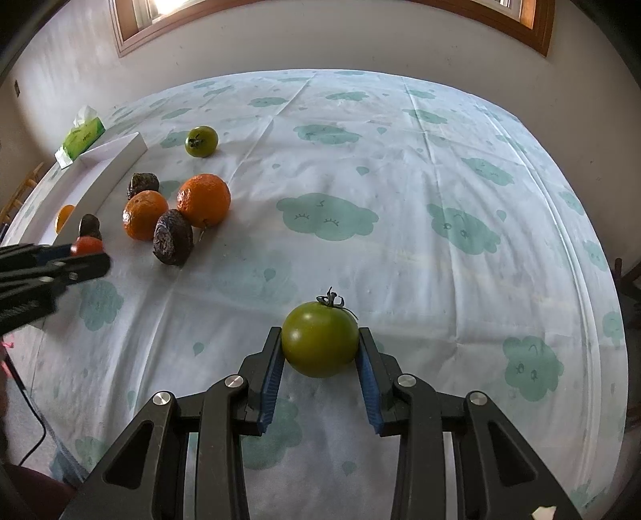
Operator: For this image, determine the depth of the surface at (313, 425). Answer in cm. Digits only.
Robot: 10.6
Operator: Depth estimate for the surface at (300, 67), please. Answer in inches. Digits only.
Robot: 22.0
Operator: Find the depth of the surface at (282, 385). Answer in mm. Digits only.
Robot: 117
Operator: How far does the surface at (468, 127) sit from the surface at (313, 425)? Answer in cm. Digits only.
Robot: 40.2
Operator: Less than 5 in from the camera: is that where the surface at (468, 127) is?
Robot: no
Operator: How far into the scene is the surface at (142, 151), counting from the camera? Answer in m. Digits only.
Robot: 0.252
